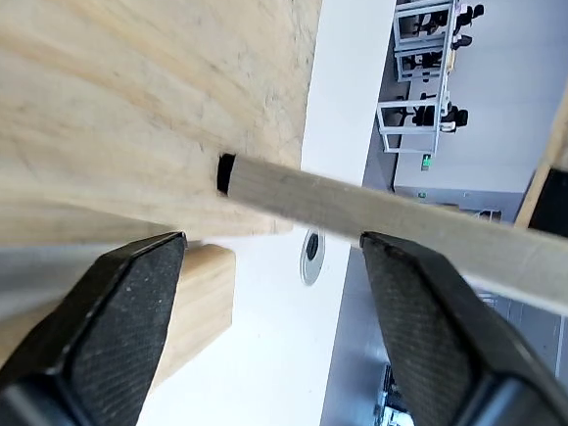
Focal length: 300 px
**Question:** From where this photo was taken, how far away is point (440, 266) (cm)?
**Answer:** 6.8 cm.

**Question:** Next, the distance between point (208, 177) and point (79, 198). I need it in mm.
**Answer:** 49 mm.

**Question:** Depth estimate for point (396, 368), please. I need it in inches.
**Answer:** 3.0 in.

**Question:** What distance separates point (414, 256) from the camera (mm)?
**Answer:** 71 mm.

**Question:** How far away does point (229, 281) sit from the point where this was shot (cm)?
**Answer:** 13.0 cm.

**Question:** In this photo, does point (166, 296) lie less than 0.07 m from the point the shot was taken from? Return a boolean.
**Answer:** False

